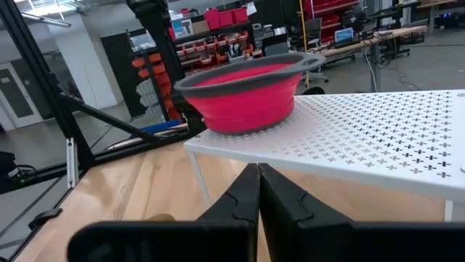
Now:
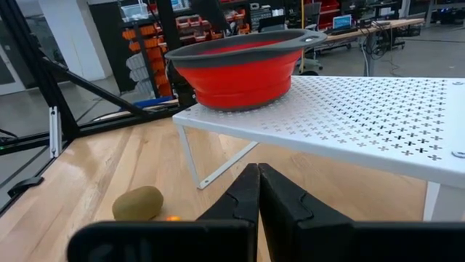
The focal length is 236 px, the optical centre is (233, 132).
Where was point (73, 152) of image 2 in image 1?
[88, 181]
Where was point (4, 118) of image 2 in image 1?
[23, 149]
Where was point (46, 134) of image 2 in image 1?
[63, 165]
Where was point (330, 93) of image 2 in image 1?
[335, 112]
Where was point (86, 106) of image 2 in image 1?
[98, 133]
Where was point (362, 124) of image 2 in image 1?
[369, 143]
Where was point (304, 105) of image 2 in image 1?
[310, 126]
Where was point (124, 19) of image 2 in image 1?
[133, 48]
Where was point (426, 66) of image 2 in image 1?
[434, 71]
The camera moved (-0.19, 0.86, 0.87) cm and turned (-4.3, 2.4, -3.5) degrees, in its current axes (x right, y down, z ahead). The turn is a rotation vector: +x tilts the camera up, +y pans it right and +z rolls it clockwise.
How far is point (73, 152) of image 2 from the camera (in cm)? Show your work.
Same point in image 1: (88, 181)
Lens distortion: small
With the camera's turn undone = (88, 181) rotated by (4.3, -2.4, 3.5) degrees = (74, 155)
Parallax in y = 155 − 152 = 3 px, too small to triangulate
Depth ≈ 62.4 cm
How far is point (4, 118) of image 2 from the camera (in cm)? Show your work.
Same point in image 1: (23, 149)
Lens distortion: small
With the camera's turn undone = (23, 149) rotated by (4.3, -2.4, 3.5) degrees = (5, 118)
Parallax in x = 5 − 4 = 1 px, too small to triangulate
Depth ≈ 385.7 cm
